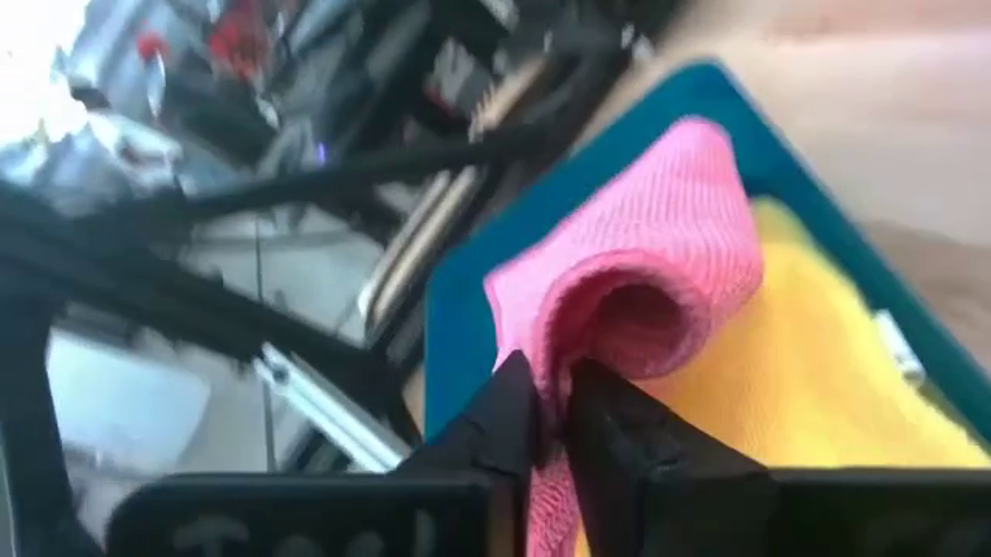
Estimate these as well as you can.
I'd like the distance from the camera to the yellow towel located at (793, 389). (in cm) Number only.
13.2

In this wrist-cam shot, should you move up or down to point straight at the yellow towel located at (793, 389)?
down

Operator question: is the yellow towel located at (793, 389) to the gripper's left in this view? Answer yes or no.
No

